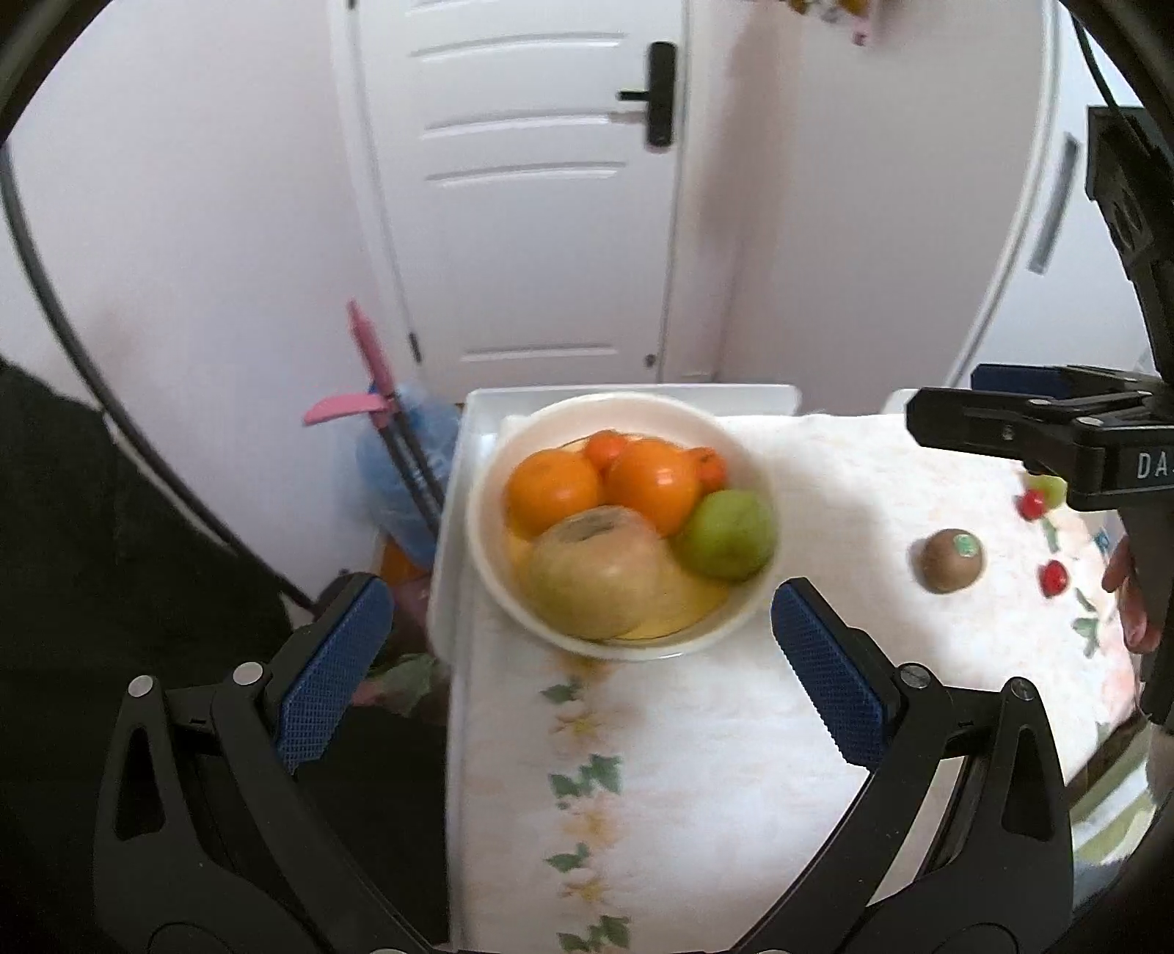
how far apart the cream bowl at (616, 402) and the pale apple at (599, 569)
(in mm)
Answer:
About 163 mm, straight-line.
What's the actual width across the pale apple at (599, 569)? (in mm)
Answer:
65 mm
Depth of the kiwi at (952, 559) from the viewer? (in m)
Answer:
It's about 0.230 m away.
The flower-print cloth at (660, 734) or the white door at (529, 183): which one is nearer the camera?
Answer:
The flower-print cloth, it seems.
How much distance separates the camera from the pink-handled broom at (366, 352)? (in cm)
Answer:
Maybe 39.6 cm.
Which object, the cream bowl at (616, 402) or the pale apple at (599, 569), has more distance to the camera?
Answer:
My answer is the cream bowl.
